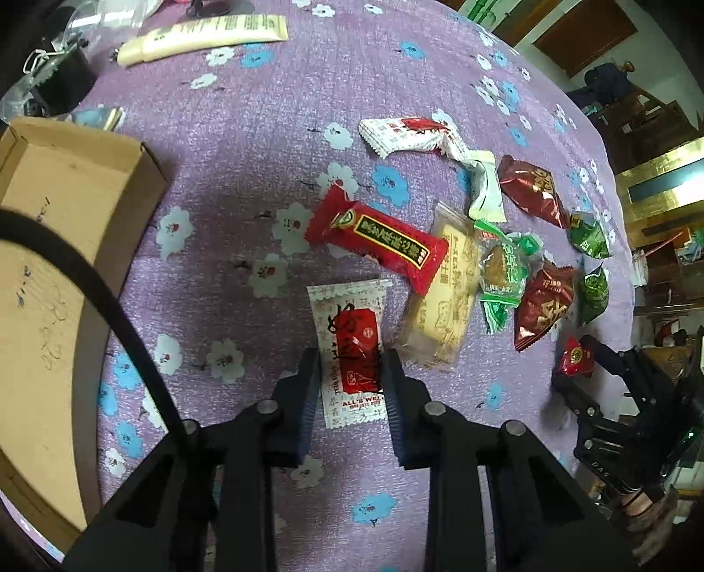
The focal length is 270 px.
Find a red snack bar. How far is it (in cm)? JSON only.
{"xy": [346, 223], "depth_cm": 12.0}
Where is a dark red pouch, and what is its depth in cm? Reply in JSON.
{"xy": [529, 185], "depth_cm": 15.2}
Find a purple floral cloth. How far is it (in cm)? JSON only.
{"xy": [250, 132], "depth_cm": 12.7}
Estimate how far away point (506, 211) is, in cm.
17.0
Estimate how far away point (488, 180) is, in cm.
14.5
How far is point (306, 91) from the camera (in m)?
0.138
